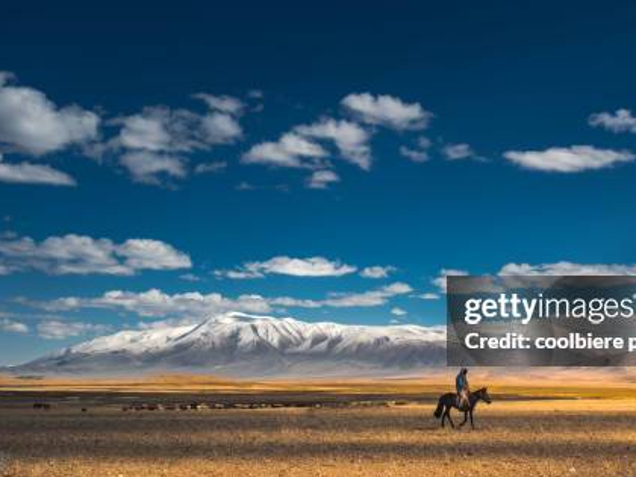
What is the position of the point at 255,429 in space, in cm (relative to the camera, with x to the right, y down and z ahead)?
(-284, 866, 3990)

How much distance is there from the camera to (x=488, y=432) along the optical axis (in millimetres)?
36072

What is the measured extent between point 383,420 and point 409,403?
2860 centimetres

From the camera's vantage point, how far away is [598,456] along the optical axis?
26220mm

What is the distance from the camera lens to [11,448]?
97.5 ft

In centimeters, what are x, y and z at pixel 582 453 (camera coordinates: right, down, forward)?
(831, 677, 2715)

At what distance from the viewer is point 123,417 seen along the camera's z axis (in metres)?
51.3

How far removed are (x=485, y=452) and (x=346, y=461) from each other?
16.7 feet

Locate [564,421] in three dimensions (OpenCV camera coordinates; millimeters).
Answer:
(12408, 9248, 43584)

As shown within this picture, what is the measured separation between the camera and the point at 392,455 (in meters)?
27.2

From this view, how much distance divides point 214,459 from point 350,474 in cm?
538

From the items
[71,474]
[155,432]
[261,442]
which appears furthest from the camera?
[155,432]

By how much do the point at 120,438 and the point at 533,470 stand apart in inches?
699

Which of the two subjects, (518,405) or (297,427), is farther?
(518,405)

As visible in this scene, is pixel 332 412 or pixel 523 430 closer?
pixel 523 430

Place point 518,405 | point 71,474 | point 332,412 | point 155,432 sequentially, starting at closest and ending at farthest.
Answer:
1. point 71,474
2. point 155,432
3. point 332,412
4. point 518,405

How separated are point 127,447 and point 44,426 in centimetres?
1312

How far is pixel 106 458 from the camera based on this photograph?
2706 centimetres

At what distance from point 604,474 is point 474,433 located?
1335 centimetres

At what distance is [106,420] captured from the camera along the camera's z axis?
47.9 meters

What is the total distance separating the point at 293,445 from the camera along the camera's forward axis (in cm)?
3093

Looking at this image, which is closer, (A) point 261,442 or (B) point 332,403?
(A) point 261,442

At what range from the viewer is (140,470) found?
24.0m
